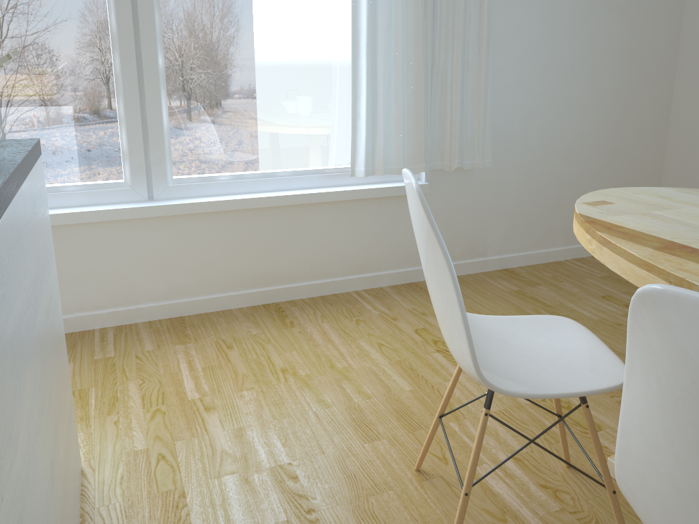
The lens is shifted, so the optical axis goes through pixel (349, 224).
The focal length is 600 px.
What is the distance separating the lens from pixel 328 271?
3067 mm

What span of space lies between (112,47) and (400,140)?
1335 mm

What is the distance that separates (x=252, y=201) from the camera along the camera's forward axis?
109 inches

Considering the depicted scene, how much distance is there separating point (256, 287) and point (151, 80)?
1.06m

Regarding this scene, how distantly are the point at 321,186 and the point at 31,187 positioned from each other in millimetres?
1841

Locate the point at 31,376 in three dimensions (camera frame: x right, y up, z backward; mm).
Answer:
(-523, -251, -992)

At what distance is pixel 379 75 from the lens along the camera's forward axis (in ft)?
9.33

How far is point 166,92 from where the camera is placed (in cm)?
265

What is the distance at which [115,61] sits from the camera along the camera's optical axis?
8.35ft

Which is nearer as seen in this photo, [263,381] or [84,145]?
[263,381]

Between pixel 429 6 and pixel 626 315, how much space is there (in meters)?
1.72

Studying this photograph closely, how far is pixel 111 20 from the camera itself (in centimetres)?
250

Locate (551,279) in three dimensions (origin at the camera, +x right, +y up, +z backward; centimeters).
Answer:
(110, -30, -331)

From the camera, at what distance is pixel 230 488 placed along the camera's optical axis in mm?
1662

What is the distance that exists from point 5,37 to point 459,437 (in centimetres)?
227

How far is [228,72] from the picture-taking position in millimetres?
2745

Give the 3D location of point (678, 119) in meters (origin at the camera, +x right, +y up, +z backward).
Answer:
(1.99, 0.64, -3.66)

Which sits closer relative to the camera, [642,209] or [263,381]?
[642,209]

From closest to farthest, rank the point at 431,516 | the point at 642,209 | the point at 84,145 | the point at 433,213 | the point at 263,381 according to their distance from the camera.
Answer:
the point at 431,516 → the point at 642,209 → the point at 263,381 → the point at 84,145 → the point at 433,213

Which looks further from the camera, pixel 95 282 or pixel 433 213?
pixel 433 213

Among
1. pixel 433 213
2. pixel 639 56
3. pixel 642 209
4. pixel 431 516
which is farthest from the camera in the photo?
pixel 639 56

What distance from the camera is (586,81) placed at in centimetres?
341

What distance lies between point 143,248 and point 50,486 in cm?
169
